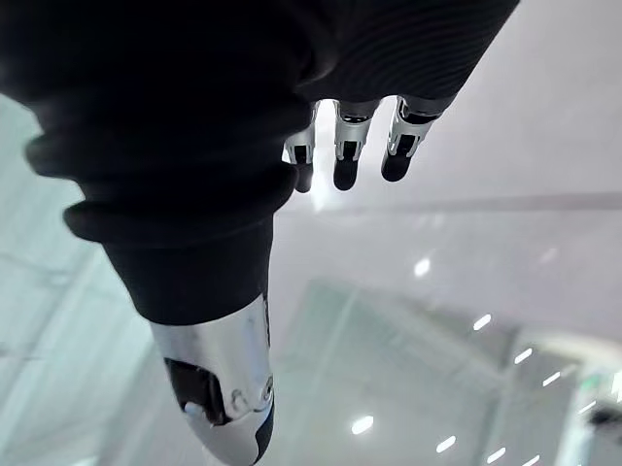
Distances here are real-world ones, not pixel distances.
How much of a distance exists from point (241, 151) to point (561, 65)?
0.682 metres

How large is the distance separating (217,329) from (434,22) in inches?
3.63

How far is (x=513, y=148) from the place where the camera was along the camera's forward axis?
576 millimetres

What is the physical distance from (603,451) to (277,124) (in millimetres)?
482

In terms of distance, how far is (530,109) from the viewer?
1.762ft

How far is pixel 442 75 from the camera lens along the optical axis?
88 mm

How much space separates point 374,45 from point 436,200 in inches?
25.31

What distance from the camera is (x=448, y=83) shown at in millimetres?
93

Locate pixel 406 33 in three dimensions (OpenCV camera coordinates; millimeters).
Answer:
(25, -52, 72)

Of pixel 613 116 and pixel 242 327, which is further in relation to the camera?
pixel 613 116

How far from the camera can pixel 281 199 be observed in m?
0.066

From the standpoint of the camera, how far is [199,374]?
0.078 m

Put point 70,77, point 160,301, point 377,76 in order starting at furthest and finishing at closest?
point 377,76 → point 160,301 → point 70,77

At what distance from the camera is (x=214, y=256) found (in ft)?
0.207

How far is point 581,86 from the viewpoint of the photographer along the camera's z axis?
1.592 feet

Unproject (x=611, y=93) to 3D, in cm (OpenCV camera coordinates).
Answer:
(50.7, -24.5, 46.8)

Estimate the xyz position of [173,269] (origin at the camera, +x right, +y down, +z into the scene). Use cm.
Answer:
(-2.7, 0.6, 6.2)

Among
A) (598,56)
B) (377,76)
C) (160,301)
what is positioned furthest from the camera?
(598,56)

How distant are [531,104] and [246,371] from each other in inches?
27.07

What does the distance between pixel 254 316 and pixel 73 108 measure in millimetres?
57

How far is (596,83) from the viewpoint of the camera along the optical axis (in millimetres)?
473

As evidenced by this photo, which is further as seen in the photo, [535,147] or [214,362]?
[535,147]

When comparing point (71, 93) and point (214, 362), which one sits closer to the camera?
point (71, 93)
